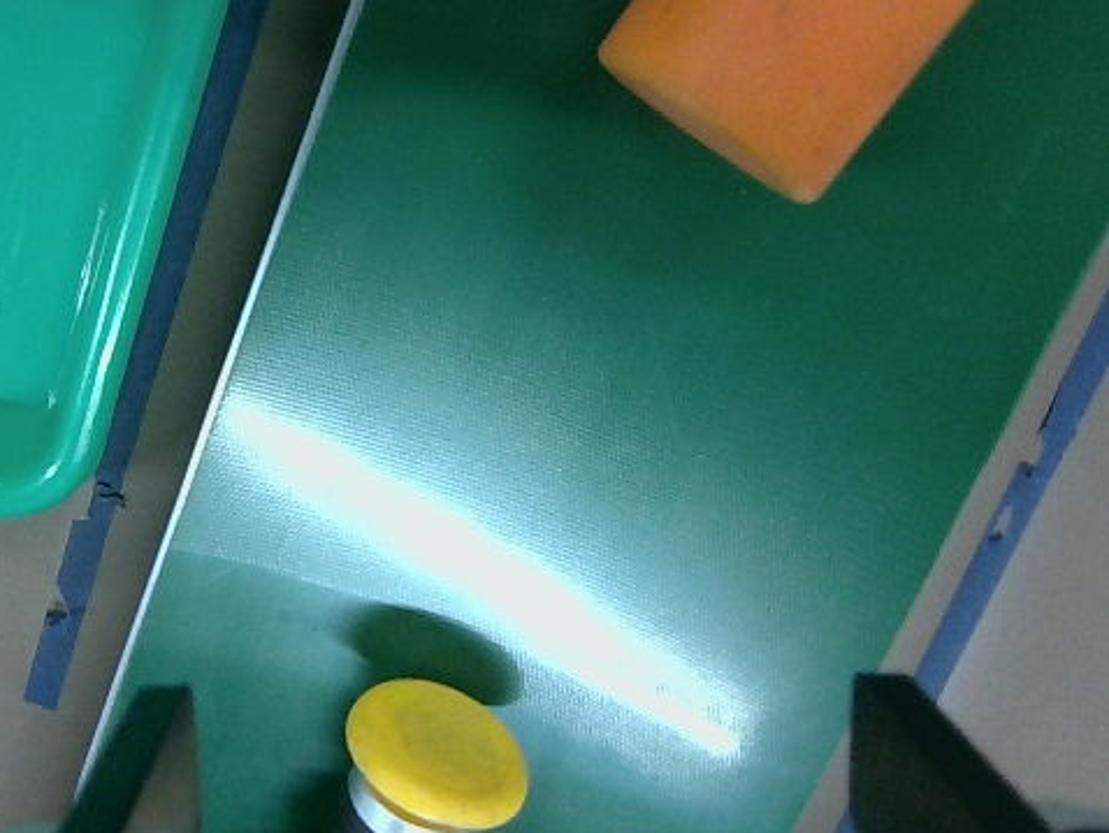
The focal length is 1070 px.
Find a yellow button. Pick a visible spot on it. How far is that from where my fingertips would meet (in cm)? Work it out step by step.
Where the fingertips would meet: at (517, 711), depth ≈ 16.0 cm
Yellow button: at (428, 745), depth ≈ 21.8 cm
Forward = object depth − fingertip depth = 21.8 − 16.0 = 5.8 cm
Right of the fingertips ≈ -1.4 cm
Down from the fingertips ≈ 2.9 cm
Straight-line distance = √(forward² + right² + down²) = √(5.8² + (-1.4)² + 2.9²) = 6.6 cm
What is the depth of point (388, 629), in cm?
22.6
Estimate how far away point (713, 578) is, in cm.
22.2
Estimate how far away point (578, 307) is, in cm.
21.0
